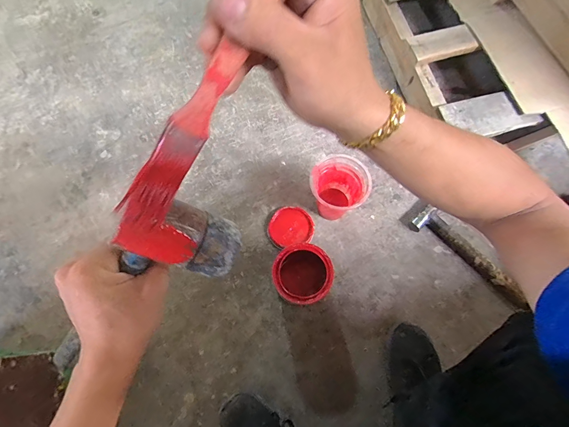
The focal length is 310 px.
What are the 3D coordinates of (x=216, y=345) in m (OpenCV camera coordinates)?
(-0.137, 0.265, 0.626)

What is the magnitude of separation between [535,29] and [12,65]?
1327 mm

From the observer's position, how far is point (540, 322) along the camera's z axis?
23.8cm

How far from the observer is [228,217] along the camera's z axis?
0.708m

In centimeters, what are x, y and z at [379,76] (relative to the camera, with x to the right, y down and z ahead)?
(26.5, -38.3, 87.5)

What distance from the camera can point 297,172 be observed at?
74.4cm

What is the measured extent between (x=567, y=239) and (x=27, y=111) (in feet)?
3.563

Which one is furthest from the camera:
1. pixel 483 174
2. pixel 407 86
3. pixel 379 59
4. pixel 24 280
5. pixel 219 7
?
pixel 379 59

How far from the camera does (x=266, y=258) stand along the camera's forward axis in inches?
26.53

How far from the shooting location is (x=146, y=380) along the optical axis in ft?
1.962

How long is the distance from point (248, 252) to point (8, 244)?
1.737 ft

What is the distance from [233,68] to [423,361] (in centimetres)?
59.7

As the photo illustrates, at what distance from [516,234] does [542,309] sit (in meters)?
0.064

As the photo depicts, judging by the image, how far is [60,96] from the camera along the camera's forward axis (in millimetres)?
826

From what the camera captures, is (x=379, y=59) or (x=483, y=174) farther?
(x=379, y=59)

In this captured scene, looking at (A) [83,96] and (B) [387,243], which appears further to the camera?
(A) [83,96]

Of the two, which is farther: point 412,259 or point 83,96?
point 83,96

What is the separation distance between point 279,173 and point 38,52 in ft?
2.540

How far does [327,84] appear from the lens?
17.4 cm

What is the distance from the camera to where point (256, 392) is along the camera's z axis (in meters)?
0.599

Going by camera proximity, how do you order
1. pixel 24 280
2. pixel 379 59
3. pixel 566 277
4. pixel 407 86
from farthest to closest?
pixel 379 59
pixel 407 86
pixel 24 280
pixel 566 277

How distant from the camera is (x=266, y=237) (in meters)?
0.696

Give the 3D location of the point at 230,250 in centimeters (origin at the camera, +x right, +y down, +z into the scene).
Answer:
(-3.8, 2.6, 22.2)
